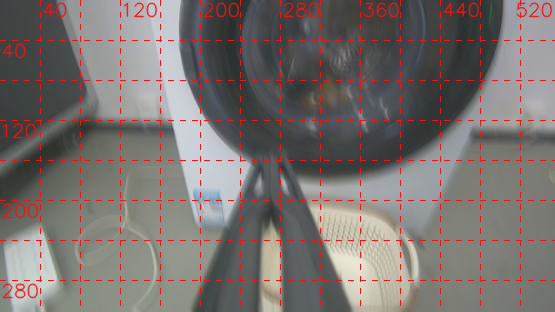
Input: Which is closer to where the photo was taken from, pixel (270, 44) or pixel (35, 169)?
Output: pixel (270, 44)
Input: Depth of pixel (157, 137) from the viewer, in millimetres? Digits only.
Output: 1146
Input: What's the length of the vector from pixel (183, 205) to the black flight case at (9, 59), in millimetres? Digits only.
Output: 704
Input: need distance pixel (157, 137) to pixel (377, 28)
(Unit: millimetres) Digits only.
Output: 1035
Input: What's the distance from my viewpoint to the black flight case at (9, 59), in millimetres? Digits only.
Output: 707
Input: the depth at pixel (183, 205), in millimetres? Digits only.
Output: 794
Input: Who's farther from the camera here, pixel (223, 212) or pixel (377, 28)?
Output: pixel (223, 212)
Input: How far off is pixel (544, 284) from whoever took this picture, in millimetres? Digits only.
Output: 578
